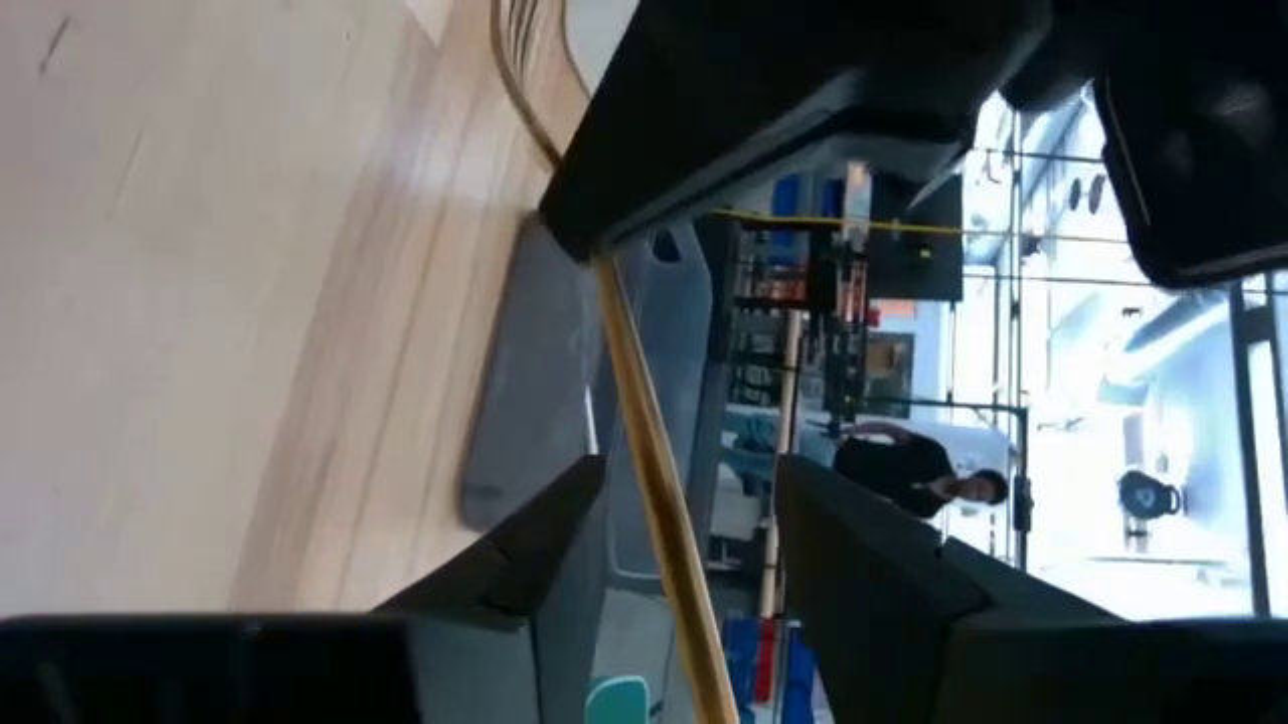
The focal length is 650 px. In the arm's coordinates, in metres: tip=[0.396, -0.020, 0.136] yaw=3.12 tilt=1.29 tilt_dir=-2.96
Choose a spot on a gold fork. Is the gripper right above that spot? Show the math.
Gold fork: pixel (655, 473)
Spot straight below the gripper: (649, 471)
Offset right in the picture ≈ 0.002 m
Offset up in the picture ≈ -0.001 m
Picture right, in the arm's axes = (cos(yaw), sin(yaw)) = (cos(3.12), sin(3.12)) = (-1.000, 0.022)
Picture up, in the arm's axes = (-sin(yaw), cos(yaw)) = (-0.022, -1.000)
Move = offset right · picture right + offset up · picture up = 0.002 · (-1.000, 0.022) + (-0.001) · (-0.022, -1.000) = (-0.002, 0.001) m
New position = tip + move = (0.396, -0.020) + (-0.002, 0.001) = (0.394, -0.019) m
Length of the move = √((-0.002)² + 0.001²) = 0.002 m
Lined up (within 0.02 m)? 0.002 < 0.02, so yes
